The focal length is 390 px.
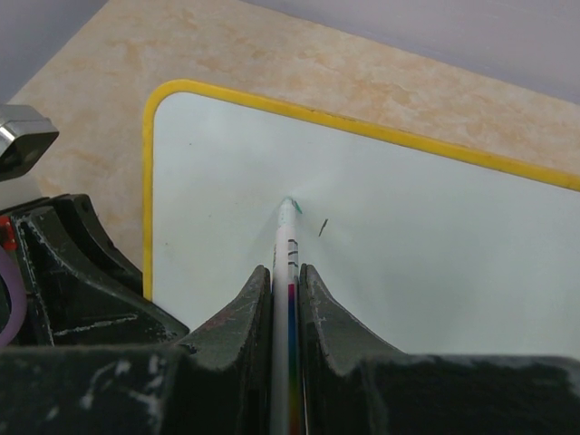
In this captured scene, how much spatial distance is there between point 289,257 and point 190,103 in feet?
0.31

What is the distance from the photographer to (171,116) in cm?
19.6

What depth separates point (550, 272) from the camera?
18.0cm

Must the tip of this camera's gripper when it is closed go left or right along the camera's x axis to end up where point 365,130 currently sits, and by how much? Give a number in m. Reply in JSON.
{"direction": "right", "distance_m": 0.035}

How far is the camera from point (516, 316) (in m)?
0.19

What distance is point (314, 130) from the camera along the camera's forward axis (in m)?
0.18

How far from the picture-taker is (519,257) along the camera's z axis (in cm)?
18.1

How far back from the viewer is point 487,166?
6.67 inches

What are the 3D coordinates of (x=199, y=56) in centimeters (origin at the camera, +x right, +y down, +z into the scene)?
(-12.4, -22.1, 54.1)

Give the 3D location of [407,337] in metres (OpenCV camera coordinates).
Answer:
(0.065, 0.066, 0.214)

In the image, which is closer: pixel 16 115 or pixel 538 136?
pixel 16 115

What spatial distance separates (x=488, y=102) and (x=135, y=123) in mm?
449

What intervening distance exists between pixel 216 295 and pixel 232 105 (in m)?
0.11

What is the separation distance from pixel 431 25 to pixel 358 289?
1.406 feet

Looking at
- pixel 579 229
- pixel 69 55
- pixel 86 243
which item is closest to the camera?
pixel 579 229

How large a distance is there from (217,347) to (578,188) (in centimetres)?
16.8

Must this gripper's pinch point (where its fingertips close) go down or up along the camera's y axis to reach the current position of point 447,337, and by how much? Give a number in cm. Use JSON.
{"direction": "down", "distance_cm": 4.4}

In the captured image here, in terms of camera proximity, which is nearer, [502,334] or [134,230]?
[502,334]

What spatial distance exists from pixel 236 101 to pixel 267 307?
118 millimetres

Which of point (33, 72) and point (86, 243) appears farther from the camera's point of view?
point (33, 72)

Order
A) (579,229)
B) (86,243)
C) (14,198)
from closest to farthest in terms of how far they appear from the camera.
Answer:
(579,229)
(14,198)
(86,243)

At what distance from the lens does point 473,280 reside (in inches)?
7.56

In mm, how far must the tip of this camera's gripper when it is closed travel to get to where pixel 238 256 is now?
78

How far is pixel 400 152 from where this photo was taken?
0.18 m

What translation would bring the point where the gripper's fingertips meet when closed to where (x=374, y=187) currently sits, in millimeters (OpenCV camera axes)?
(41, -36, 37)

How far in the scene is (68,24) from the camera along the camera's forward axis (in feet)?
1.97

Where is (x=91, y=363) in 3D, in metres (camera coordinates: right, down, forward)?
(-0.017, 0.012, 0.033)
